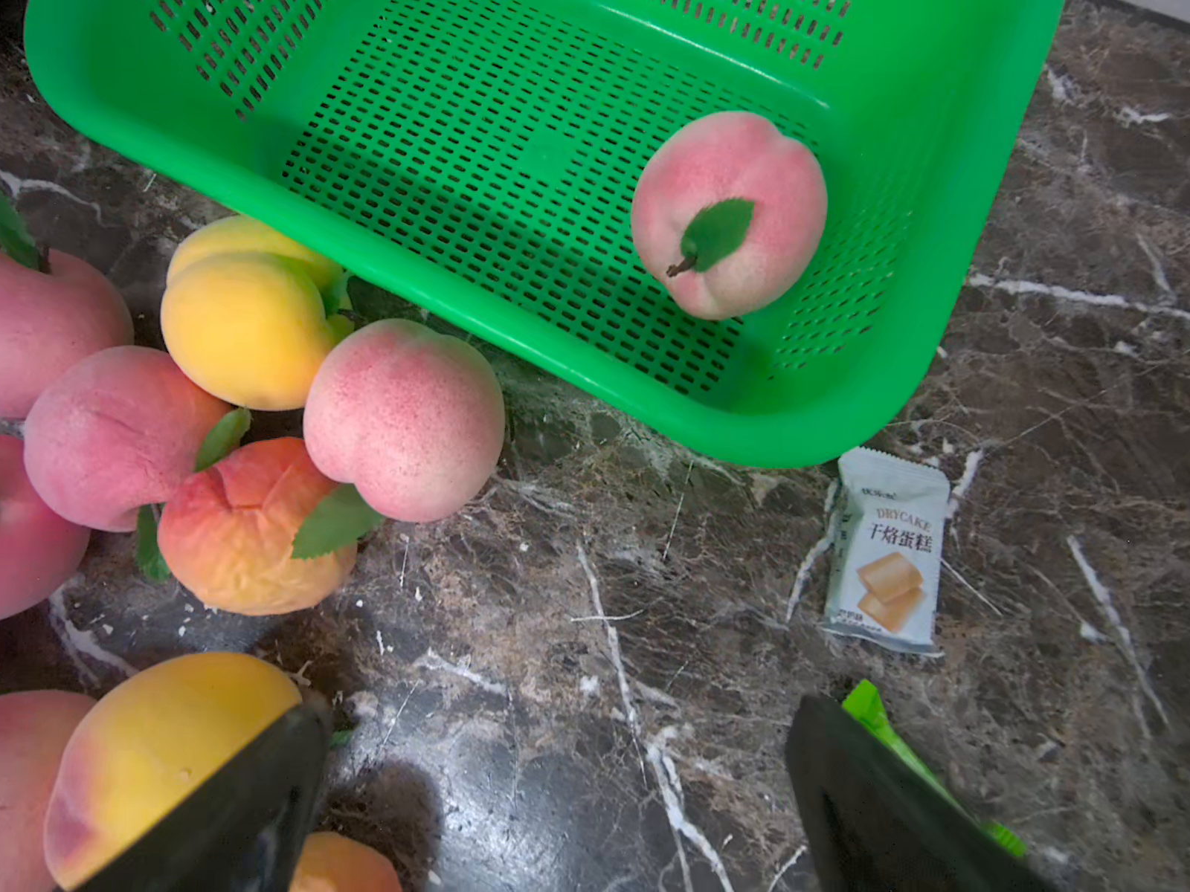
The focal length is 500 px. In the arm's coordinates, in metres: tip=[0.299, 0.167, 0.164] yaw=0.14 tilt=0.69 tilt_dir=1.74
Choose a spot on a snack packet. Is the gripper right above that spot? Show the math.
Snack packet: at (886, 552)
Spot straight below the gripper: (569, 630)
Gap right in the image ~ 0.147 m
Gap up in the image ~ 0.036 m
Image right, in the arm's axes = (cos(yaw), sin(yaw)) = (cos(0.14), sin(0.14)) = (0.990, 0.140)
Image up, in the arm's axes = (-sin(yaw), cos(yaw)) = (-0.140, 0.990)
Move = gap right * image right + gap up * image up = 0.147 * (0.990, 0.140) + 0.036 * (-0.140, 0.990) = (0.140, 0.056) m
New position = tip + move = (0.299, 0.167) + (0.140, 0.056) = (0.439, 0.223) m
Distance to move = sqrt(0.140**2 + 0.056**2) = 0.151 m
Lined up (within 0.02 m)? 0.151 >= 0.02, so no
